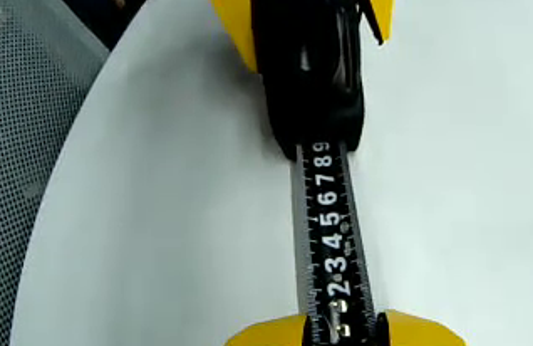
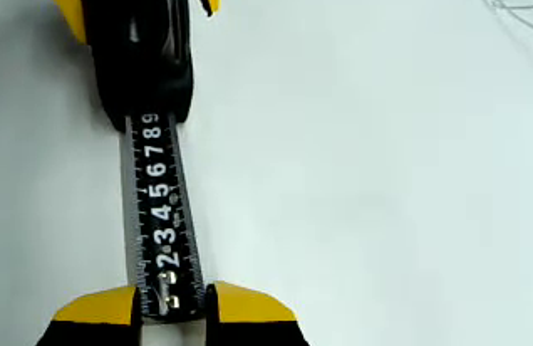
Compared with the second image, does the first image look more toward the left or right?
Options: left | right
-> left
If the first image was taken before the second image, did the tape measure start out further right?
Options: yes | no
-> yes
